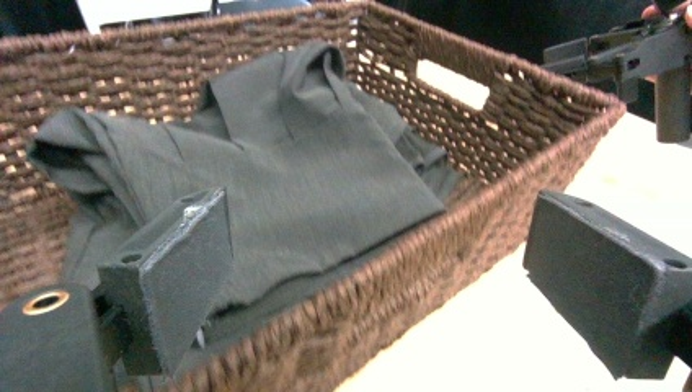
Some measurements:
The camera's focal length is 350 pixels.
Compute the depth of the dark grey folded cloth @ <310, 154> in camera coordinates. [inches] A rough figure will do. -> 11in.
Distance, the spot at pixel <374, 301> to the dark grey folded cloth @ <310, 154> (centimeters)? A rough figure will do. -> 17cm.
